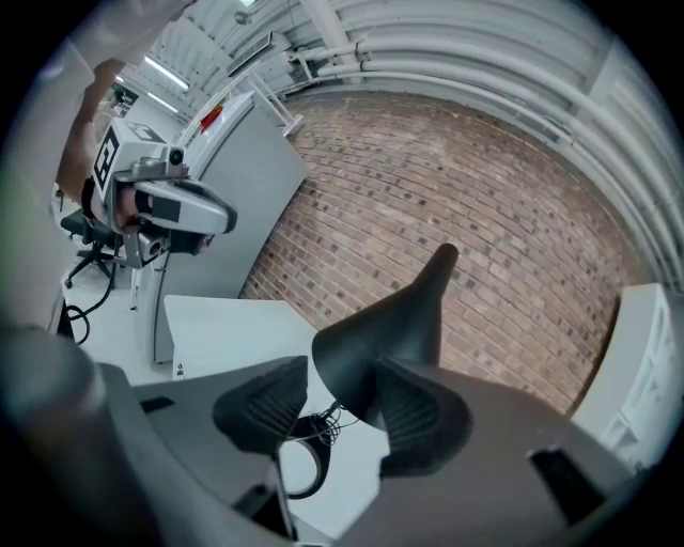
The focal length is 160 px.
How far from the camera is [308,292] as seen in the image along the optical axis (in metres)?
0.84

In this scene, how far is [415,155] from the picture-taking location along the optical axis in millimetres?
734

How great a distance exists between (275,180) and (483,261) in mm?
1074

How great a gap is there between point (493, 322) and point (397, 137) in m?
1.10

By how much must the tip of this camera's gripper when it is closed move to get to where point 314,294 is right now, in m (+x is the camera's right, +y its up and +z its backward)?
(-0.151, -0.059, -0.718)

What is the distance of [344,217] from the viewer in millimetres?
823

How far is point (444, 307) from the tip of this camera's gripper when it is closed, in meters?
0.67

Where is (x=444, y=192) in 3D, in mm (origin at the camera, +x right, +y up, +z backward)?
(477, 387, -665)

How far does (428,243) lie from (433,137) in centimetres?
67.6

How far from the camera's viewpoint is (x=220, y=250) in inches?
28.05

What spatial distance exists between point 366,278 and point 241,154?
0.79m

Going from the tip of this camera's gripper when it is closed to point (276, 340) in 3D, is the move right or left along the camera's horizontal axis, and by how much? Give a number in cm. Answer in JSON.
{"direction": "left", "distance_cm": 24.8}

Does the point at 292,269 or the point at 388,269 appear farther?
the point at 292,269

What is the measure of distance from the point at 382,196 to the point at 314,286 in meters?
0.58

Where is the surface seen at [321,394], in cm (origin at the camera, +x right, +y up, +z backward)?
(-7.6, -38.3, -43.5)

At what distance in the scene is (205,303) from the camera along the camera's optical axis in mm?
447

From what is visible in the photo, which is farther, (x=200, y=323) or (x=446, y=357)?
(x=446, y=357)

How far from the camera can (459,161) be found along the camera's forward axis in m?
0.65

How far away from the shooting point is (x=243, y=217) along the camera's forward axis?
72.3 centimetres

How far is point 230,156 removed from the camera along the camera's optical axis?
501 millimetres

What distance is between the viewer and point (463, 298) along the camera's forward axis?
58.9cm

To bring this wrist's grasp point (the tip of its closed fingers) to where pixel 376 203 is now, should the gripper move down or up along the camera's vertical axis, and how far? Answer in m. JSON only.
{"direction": "up", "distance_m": 0.403}

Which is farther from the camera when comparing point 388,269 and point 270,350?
point 388,269

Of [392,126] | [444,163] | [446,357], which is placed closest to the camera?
[446,357]

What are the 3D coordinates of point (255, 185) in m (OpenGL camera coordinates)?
(-0.438, 0.430, -0.679)

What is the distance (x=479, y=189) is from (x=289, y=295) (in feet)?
3.75

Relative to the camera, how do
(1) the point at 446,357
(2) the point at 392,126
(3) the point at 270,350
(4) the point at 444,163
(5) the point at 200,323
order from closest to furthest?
(5) the point at 200,323
(3) the point at 270,350
(1) the point at 446,357
(4) the point at 444,163
(2) the point at 392,126
